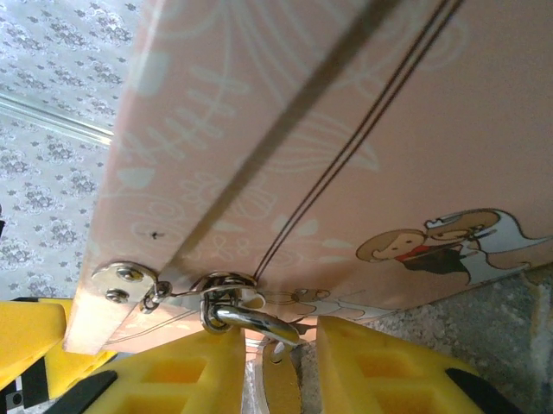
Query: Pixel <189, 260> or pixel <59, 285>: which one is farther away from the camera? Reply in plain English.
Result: It would be pixel <59, 285>.
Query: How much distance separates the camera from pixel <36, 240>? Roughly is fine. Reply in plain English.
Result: Pixel <36, 240> sits about 66cm away.
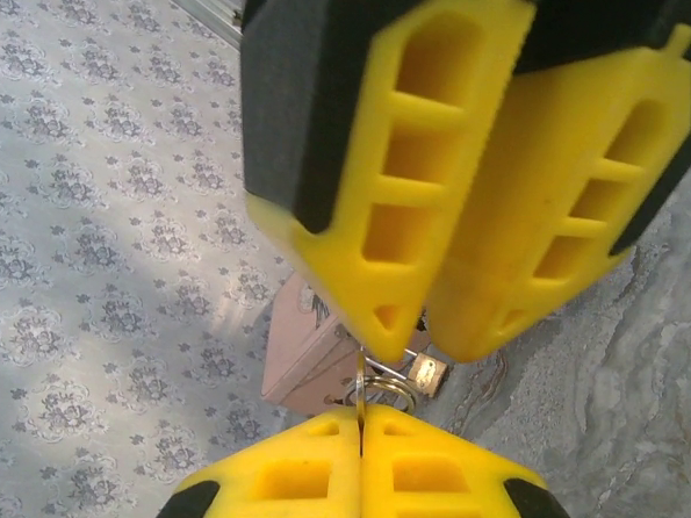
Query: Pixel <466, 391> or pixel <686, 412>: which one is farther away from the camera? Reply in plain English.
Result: It would be pixel <466, 391>.
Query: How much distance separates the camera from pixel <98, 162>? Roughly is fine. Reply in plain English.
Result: Pixel <98, 162> sits about 59cm away.
